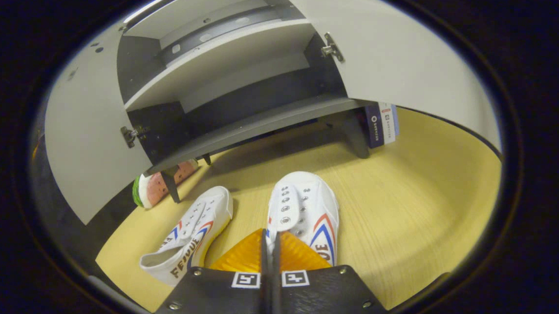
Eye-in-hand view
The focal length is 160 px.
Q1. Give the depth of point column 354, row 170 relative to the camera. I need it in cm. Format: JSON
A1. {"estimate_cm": 24.5}

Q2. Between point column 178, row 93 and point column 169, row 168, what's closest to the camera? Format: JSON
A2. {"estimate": "point column 169, row 168"}

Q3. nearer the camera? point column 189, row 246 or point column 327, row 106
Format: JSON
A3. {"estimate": "point column 189, row 246"}

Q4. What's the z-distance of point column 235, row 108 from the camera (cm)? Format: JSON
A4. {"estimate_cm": 48.9}

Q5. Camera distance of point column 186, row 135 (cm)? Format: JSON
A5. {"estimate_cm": 47.6}

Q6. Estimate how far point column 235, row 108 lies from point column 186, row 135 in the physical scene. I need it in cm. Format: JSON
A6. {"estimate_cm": 20.2}

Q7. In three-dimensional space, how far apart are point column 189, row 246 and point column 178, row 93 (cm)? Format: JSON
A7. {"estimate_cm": 46.8}

